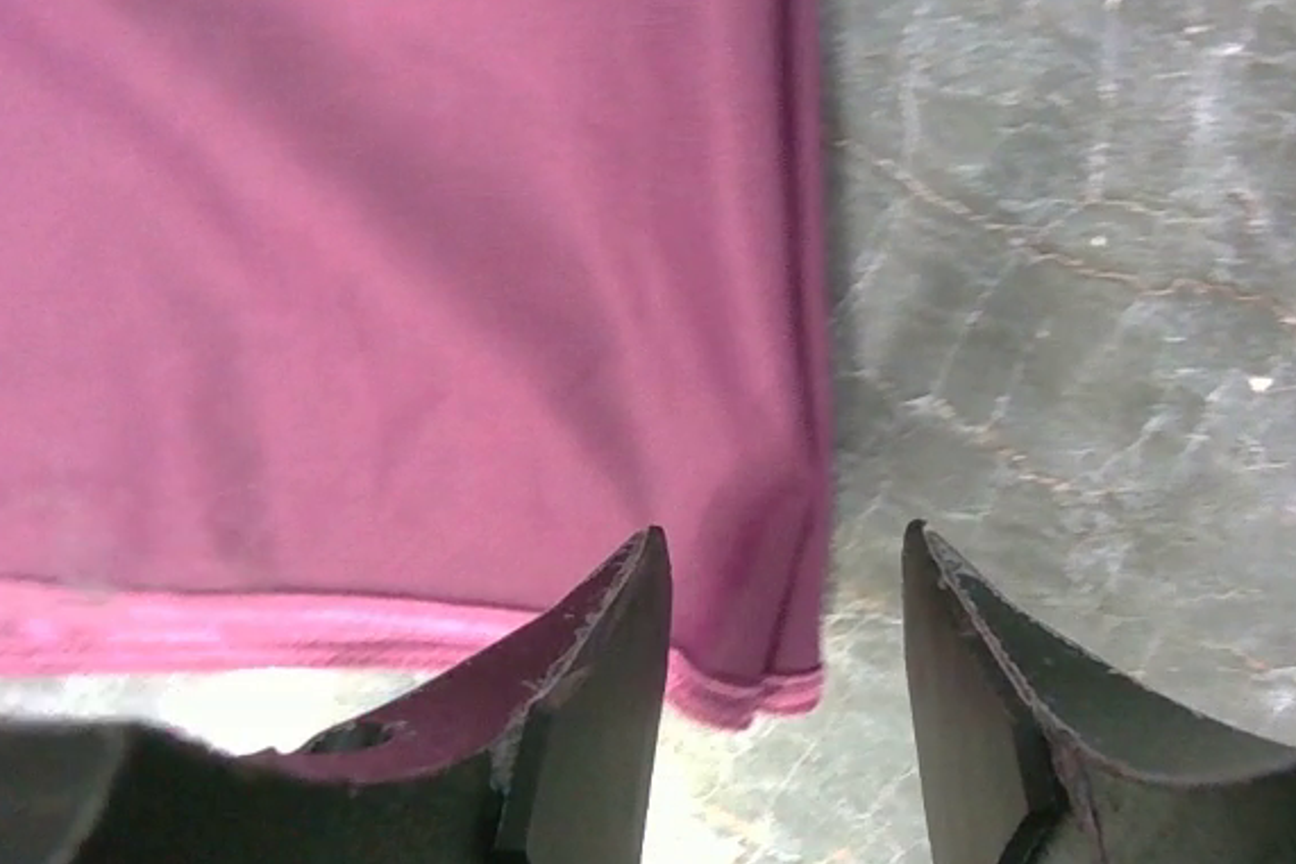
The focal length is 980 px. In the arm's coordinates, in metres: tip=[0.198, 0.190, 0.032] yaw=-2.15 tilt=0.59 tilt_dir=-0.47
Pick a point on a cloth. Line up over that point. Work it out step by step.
Cloth: at (337, 291)
Spot straight below the gripper: (797, 493)
Offset right in the picture ≈ -0.081 m
Offset up in the picture ≈ 0.036 m
Picture right, in the arm's axes = (cos(yaw), sin(yaw)) = (cos(-2.15), sin(-2.15)) = (-0.547, -0.837)
Picture up, in the arm's axes = (-sin(yaw), cos(yaw)) = (0.837, -0.547)
Move = offset right · picture right + offset up · picture up = -0.081 · (-0.547, -0.837) + 0.036 · (0.837, -0.547) = (0.074, 0.048) m
Target = tip + move = (0.198, 0.190) + (0.074, 0.048) = (0.272, 0.238) m
Length of the move = √(0.074² + 0.048²) = 0.088 m
Lined up before moving (within 0.02 m)? 0.088 ≥ 0.02, so no
